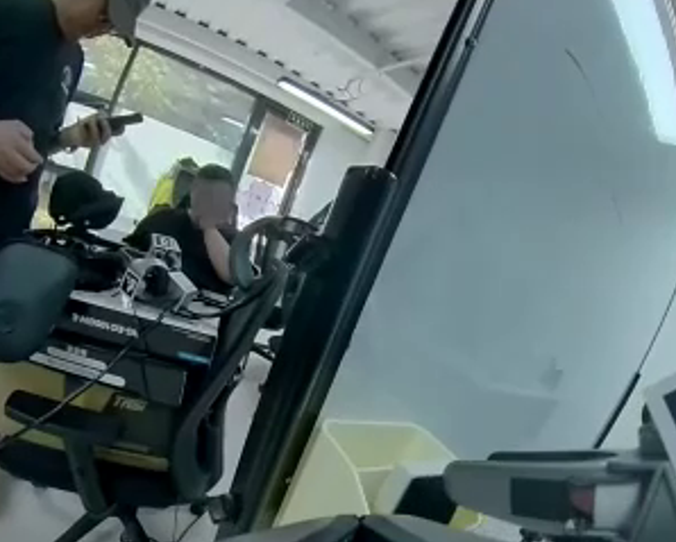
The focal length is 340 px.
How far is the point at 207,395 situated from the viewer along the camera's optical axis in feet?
2.230

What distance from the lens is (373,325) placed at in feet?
0.760

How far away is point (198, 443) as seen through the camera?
720mm

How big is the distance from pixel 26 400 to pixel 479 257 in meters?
0.816

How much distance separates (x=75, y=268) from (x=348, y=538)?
735 mm

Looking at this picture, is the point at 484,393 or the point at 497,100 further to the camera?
the point at 484,393

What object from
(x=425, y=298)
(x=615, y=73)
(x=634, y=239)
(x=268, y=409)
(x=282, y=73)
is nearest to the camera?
(x=268, y=409)

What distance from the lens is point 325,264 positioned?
198 mm

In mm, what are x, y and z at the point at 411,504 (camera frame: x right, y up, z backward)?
(49, -150, -186)

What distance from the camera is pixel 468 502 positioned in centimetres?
15.1

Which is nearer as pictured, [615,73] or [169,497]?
[615,73]

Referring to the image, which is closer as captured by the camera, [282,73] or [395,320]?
[395,320]

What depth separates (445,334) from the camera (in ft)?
0.896

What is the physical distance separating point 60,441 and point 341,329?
0.793 meters

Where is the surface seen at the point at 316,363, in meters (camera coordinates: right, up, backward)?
(-0.013, -0.057, -0.203)

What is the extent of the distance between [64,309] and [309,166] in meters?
3.585

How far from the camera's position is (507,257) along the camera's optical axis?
0.285m

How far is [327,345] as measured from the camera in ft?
0.665

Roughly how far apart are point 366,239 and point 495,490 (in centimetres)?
15.3

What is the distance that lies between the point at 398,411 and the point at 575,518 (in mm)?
173

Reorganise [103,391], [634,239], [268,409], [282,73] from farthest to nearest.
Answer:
[282,73]
[103,391]
[634,239]
[268,409]

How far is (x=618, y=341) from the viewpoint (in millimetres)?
571

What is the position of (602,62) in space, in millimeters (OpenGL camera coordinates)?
(268, 229, -287)
